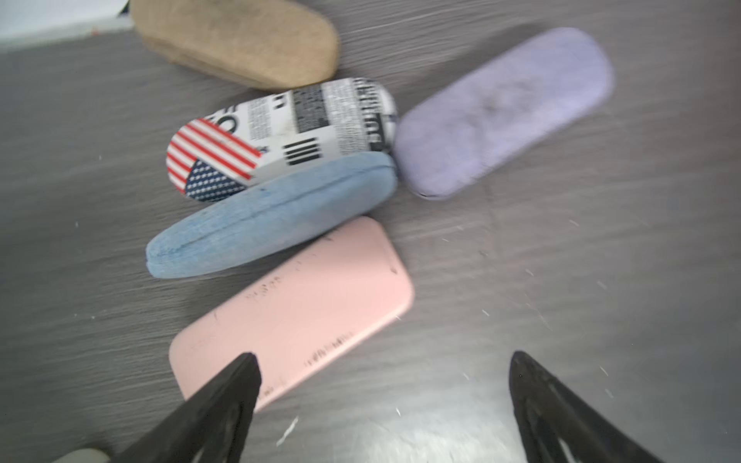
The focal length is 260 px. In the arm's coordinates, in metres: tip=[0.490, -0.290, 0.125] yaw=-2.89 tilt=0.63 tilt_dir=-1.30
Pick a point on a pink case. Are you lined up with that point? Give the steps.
Pink case: at (340, 290)
Going straight down, the gripper lands at: (379, 328)
Gap right in the image ≈ -0.024 m
Gap up in the image ≈ 0.022 m
Image right, in the arm's axes = (cos(yaw), sin(yaw)) = (cos(-2.89), sin(-2.89)) = (-0.969, -0.249)
Image up, in the arm's axes = (-sin(yaw), cos(yaw)) = (0.249, -0.969)
Move = gap right × image right + gap up × image up = -0.024 × (-0.969, -0.249) + 0.022 × (0.249, -0.969) = (0.029, -0.015) m
Goal = tip + move = (0.490, -0.290) + (0.029, -0.015) = (0.519, -0.305) m
Distance to move = √(0.029² + (-0.015)²) = 0.033 m
Lined up (within 0.02 m)? 0.033 ≥ 0.02, so no
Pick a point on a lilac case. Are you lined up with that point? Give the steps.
Lilac case: at (541, 85)
Going straight down, the gripper lands at: (379, 328)
Gap right in the image ≈ 0.107 m
Gap up in the image ≈ 0.143 m
Image right, in the arm's axes = (cos(yaw), sin(yaw)) = (cos(-2.89), sin(-2.89)) = (-0.969, -0.249)
Image up, in the arm's axes = (-sin(yaw), cos(yaw)) = (0.249, -0.969)
Move = gap right × image right + gap up × image up = 0.107 × (-0.969, -0.249) + 0.143 × (0.249, -0.969) = (-0.068, -0.165) m
Goal = tip + move = (0.490, -0.290) + (-0.068, -0.165) = (0.422, -0.455) m
Distance to move = √((-0.068)² + (-0.165)²) = 0.178 m
Lined up (within 0.02 m)? 0.178 ≥ 0.02, so no
